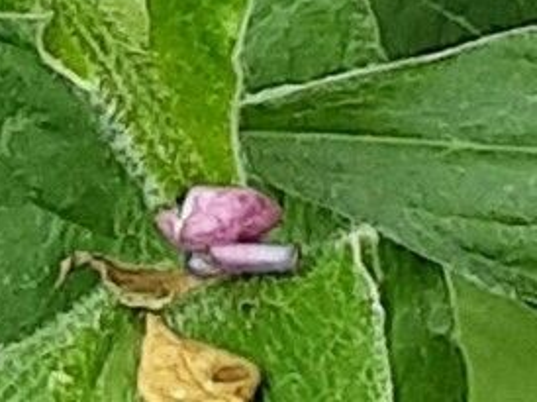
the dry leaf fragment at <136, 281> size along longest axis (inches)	0.4
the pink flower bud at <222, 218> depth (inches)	12.5
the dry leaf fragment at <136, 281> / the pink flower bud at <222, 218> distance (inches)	0.4
